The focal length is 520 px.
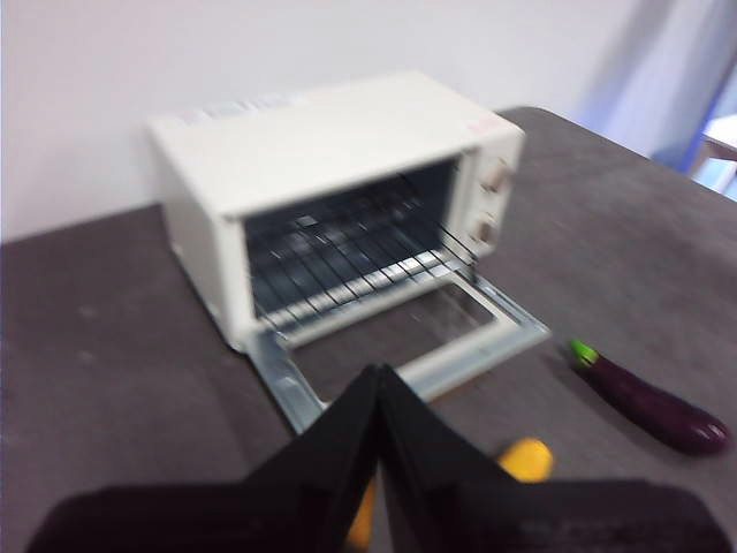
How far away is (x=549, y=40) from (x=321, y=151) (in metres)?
0.822

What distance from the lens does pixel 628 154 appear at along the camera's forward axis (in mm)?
1002

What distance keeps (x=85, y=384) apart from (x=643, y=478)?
0.556 meters

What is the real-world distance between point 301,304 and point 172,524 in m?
0.521

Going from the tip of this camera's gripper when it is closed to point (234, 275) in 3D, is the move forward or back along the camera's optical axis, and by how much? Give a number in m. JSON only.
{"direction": "forward", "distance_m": 0.358}

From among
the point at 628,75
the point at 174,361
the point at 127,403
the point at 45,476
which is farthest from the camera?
the point at 628,75

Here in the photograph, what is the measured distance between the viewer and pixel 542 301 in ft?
2.214

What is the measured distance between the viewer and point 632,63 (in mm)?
1339

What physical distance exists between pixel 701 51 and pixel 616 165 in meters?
0.851

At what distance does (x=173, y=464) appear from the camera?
1.567 ft

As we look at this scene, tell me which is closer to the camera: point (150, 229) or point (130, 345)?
point (130, 345)

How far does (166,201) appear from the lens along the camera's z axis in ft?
1.906

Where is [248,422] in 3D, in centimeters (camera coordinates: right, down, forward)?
(-12.7, 14.3, 51.6)

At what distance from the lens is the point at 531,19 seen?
1.047m

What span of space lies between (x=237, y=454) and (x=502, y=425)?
10.23 inches

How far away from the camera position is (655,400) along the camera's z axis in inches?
20.64

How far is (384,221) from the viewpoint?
73.6 centimetres

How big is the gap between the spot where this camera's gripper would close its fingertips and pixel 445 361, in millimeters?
415

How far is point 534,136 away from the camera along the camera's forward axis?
3.437 ft

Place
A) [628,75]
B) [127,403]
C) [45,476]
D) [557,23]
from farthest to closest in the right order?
[628,75]
[557,23]
[127,403]
[45,476]

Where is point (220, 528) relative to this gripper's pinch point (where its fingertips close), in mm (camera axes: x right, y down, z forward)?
(-16, -5, -71)

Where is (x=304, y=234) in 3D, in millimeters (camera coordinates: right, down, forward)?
(-98, -58, 701)

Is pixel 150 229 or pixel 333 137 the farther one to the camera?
pixel 150 229

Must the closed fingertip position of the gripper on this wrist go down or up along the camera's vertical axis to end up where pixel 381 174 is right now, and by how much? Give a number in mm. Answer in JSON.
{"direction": "up", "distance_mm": 129}

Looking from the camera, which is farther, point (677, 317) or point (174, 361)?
point (677, 317)

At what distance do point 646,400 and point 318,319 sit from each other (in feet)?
1.136

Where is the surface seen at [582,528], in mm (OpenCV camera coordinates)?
(20, 24, 51)
